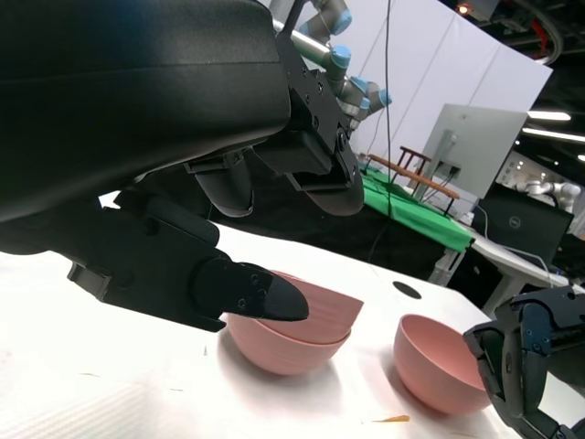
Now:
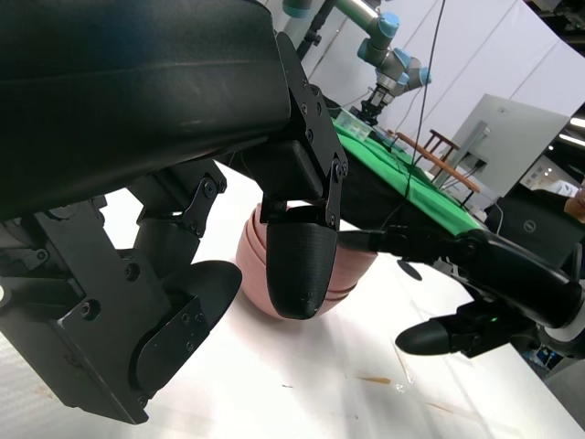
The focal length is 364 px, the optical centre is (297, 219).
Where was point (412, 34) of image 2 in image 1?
[365, 61]
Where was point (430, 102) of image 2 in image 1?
[395, 121]
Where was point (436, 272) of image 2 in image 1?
[433, 286]
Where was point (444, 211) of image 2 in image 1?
[430, 223]
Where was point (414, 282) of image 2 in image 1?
[414, 301]
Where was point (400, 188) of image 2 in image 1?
[382, 209]
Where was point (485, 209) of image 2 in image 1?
[469, 213]
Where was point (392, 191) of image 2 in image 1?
[375, 213]
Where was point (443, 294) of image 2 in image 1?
[444, 305]
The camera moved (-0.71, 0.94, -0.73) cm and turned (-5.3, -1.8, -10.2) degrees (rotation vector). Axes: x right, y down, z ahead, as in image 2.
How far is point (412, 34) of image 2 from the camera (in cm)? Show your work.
Same point in image 1: (365, 61)
Lens distortion: small
Corrected for the turn = (365, 61) rotated by (5.3, 1.8, 10.2) degrees = (412, 35)
Disparity in y = 35 - 34 = 1 px, too small to triangulate
Estimated depth: about 203.3 cm
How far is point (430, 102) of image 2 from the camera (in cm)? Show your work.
Same point in image 1: (395, 121)
Lens distortion: small
Corrected for the turn = (395, 121) rotated by (5.3, 1.8, 10.2) degrees = (430, 104)
Disparity in y = 104 - 102 = 2 px, too small to triangulate
Estimated depth: about 221.9 cm
